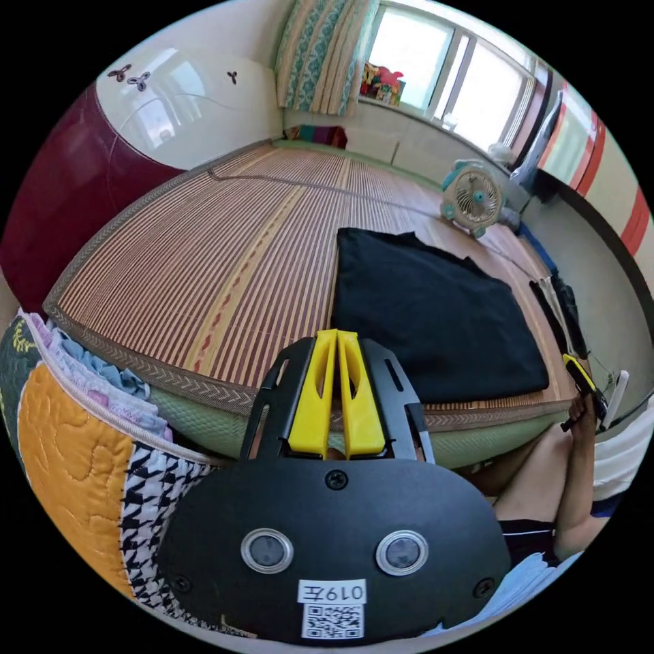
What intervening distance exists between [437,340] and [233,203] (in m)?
0.708

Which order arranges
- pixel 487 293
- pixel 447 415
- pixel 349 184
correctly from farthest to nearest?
pixel 349 184 > pixel 487 293 > pixel 447 415

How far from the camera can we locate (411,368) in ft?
1.044

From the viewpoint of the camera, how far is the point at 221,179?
23.98 inches

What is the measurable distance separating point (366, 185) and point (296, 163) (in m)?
0.430

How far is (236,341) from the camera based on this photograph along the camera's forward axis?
28.3cm

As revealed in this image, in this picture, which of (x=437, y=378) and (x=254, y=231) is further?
(x=254, y=231)

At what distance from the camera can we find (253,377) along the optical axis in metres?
0.263

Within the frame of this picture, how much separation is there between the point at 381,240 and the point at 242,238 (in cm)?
35.8

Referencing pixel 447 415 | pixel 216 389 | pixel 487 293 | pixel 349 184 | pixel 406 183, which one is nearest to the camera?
pixel 216 389

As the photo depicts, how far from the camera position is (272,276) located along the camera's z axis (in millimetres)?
365

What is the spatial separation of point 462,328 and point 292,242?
0.455m

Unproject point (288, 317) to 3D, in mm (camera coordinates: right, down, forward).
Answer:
(-71, -27, 326)

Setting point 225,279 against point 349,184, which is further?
point 349,184

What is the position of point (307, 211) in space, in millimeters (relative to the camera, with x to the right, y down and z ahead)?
(-69, -379, 531)

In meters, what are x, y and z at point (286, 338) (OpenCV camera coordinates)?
(-0.070, 0.010, 0.306)

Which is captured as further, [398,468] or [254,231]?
[254,231]

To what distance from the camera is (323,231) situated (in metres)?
0.479

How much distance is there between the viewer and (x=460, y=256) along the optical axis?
22.80 inches

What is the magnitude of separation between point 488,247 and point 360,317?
1001 millimetres

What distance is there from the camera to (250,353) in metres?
0.279

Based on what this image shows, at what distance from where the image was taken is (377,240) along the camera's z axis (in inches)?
18.31

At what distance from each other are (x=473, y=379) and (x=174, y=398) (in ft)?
1.811
